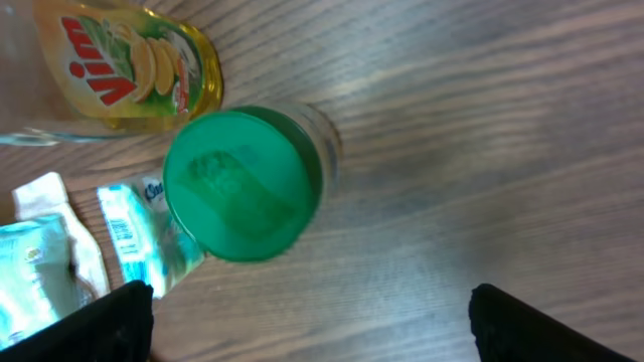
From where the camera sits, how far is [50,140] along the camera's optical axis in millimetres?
119

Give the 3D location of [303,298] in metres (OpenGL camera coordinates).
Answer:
(-0.011, -0.087, -0.238)

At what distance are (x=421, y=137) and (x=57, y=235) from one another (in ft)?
0.91

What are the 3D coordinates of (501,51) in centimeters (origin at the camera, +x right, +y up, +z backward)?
(9.7, 6.8, -17.2)

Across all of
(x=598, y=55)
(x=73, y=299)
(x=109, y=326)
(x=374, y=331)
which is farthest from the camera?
(x=73, y=299)

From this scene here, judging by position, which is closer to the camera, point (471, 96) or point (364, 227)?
point (471, 96)

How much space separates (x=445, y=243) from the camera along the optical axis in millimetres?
206

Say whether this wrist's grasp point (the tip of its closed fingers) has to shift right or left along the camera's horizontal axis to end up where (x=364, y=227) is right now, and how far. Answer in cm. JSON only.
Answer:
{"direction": "right", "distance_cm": 3.0}

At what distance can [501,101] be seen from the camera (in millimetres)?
179

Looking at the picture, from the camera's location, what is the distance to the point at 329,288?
232 mm

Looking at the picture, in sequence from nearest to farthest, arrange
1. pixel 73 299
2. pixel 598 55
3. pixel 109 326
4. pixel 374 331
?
pixel 109 326 < pixel 598 55 < pixel 374 331 < pixel 73 299

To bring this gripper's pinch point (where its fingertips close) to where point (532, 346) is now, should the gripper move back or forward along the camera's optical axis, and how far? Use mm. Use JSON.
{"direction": "back", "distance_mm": 26}

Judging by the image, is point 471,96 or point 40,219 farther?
point 40,219

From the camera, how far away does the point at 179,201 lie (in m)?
0.14

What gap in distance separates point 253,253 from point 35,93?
0.305 ft

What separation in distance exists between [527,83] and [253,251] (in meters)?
0.17

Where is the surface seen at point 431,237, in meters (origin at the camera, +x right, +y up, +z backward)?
(0.071, -0.037, -0.207)

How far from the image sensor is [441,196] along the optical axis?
0.20 m

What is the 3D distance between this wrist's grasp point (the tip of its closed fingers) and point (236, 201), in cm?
5.8

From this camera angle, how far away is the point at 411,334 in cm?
22.7

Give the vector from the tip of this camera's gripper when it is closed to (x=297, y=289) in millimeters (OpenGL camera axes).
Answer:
(-16, -45, -142)

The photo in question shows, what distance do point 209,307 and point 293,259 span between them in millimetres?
86

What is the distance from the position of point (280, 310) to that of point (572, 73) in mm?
236

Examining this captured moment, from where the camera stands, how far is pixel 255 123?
124mm

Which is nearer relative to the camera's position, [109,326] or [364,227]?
[109,326]

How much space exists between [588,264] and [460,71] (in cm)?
13.7

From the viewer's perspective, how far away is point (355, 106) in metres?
0.20
